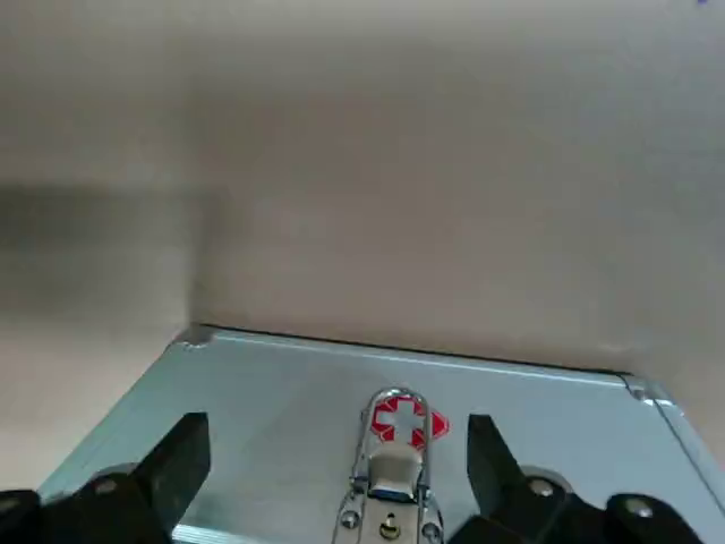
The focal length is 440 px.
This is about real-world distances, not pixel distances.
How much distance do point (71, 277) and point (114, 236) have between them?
0.043m

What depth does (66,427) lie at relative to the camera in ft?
0.998

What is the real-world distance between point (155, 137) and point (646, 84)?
0.201 meters

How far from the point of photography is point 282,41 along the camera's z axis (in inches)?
6.74

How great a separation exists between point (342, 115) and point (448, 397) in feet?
0.421

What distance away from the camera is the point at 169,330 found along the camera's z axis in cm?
24.8

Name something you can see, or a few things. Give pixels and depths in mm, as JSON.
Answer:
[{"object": "white cross", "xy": [407, 421], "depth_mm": 174}]

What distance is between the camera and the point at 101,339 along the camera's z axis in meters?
0.259

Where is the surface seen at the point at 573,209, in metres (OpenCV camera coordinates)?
(0.088, -0.029, 0.184)

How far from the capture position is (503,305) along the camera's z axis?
0.688 ft

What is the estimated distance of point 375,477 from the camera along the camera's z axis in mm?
145

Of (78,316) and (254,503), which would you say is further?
(78,316)

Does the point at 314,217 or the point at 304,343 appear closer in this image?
the point at 314,217

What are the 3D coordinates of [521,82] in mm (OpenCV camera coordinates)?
(60, -74, 165)

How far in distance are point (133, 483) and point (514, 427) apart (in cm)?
13.9

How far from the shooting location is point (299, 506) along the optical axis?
0.473ft

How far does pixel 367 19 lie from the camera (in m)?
0.164

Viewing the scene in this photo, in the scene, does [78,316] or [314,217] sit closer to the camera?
[314,217]
